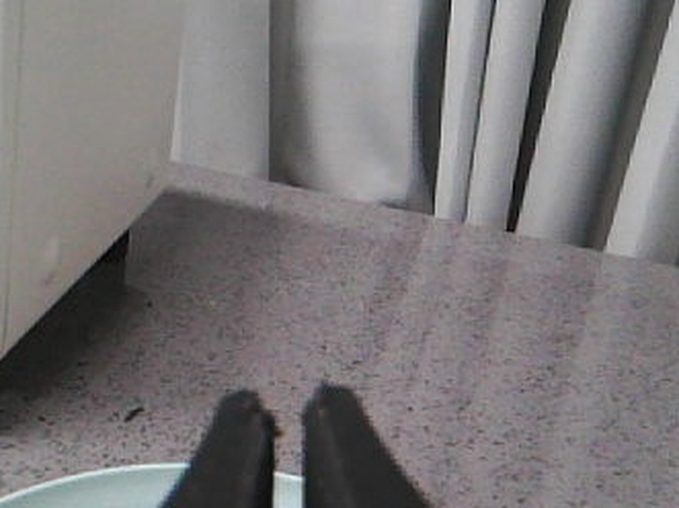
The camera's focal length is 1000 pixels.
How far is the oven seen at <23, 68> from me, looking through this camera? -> Maybe 316mm.
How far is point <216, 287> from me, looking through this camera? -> Maybe 505mm.
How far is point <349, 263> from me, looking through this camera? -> Maybe 562mm.
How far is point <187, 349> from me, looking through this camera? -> Maybe 444mm.
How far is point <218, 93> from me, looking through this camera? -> Maybe 657mm.
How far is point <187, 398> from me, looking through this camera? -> Maybe 408mm.
